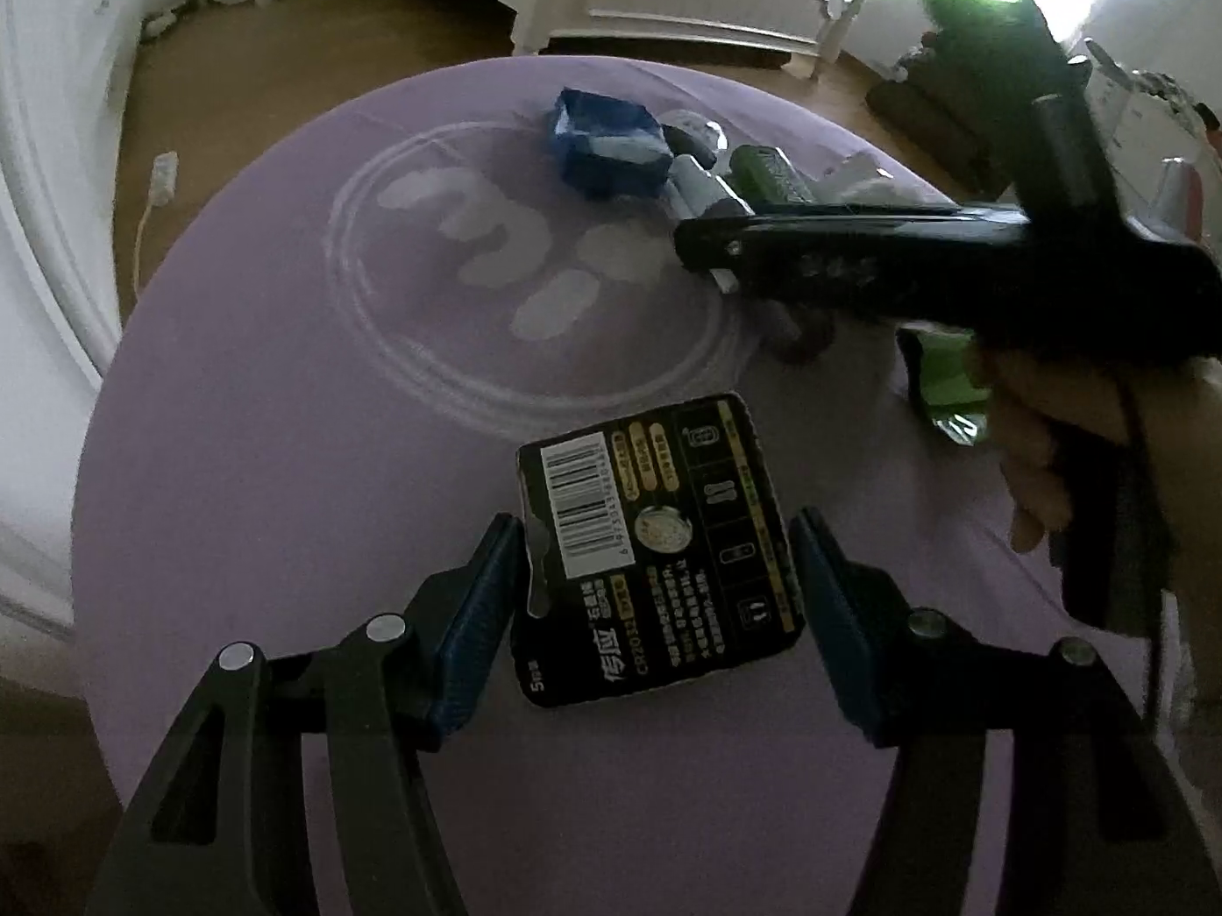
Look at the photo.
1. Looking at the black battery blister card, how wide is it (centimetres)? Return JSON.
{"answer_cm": 5.6}
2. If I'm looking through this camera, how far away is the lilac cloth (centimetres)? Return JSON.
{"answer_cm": 11.9}
